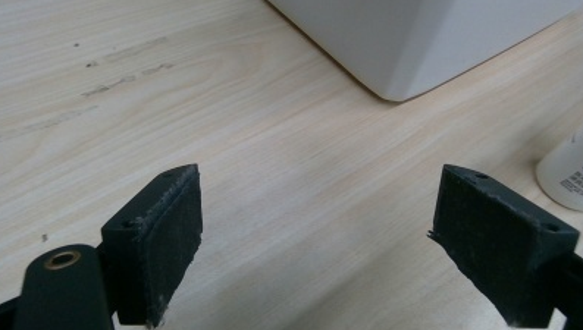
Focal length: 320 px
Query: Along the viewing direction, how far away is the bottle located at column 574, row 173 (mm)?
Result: 138 millimetres
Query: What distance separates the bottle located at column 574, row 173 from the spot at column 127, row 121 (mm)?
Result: 214 millimetres
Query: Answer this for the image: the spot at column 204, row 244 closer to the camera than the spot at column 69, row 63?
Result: Yep
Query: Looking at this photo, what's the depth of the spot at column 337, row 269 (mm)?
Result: 131 millimetres
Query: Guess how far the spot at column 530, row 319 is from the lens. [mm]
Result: 69 millimetres
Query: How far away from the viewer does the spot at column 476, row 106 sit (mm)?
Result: 188 millimetres
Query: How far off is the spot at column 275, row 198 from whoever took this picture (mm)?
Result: 147 millimetres
